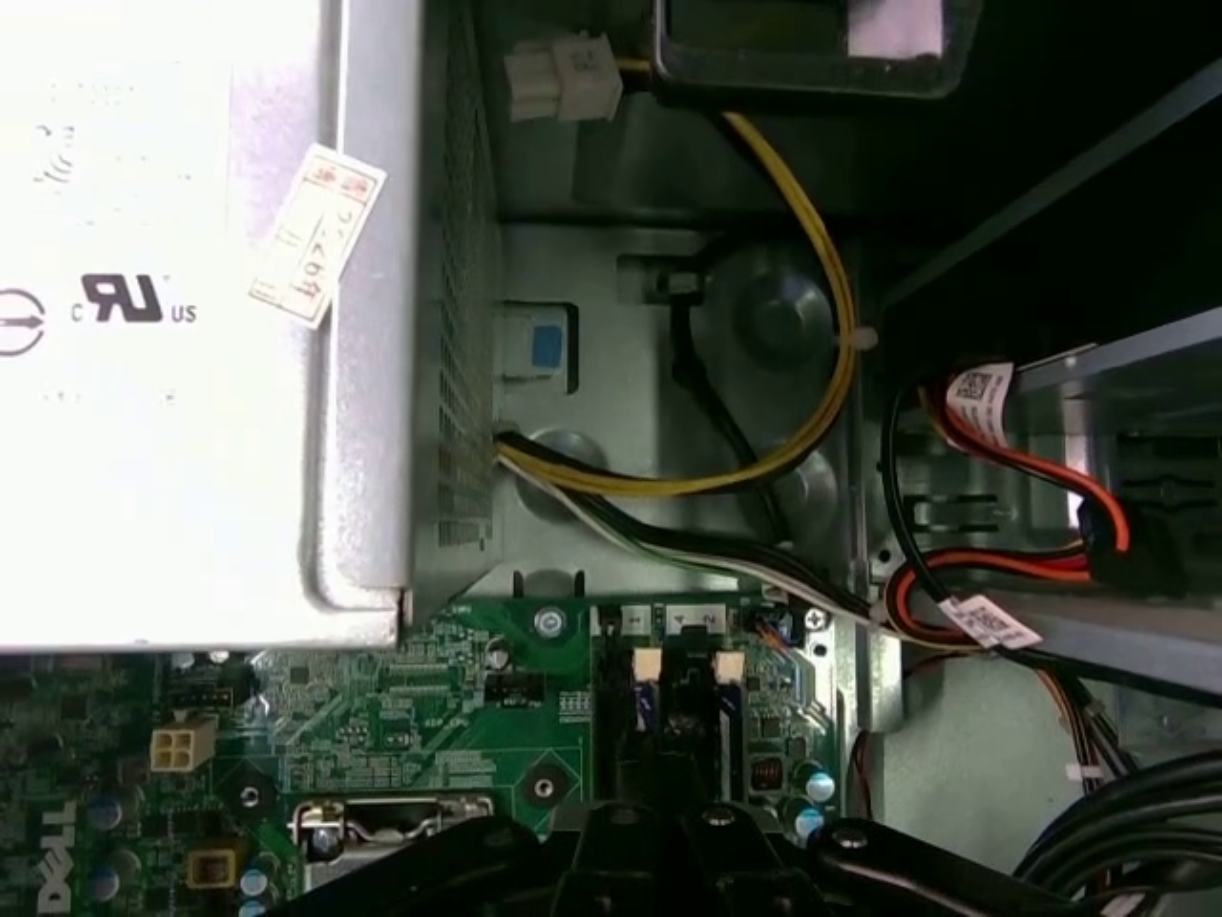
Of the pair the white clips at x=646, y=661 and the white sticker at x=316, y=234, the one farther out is the white clips.
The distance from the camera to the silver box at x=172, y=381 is 0.062 m.
